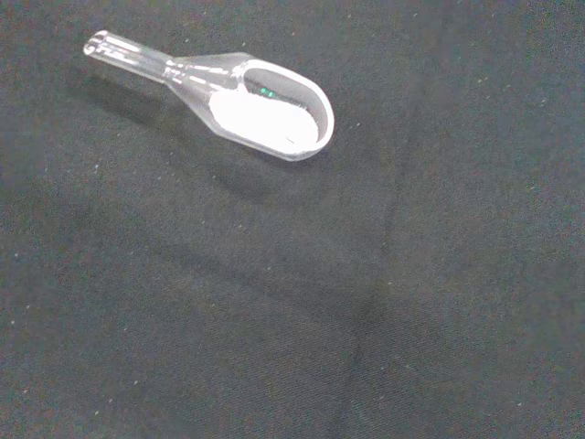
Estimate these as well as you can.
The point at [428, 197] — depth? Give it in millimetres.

262 mm

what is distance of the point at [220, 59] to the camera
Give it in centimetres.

23.7 cm

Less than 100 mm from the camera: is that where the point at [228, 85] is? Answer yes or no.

no

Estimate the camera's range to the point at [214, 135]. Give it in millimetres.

244 mm

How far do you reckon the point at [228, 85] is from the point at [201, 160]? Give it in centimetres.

3.4 cm

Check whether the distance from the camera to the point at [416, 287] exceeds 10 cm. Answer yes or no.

yes

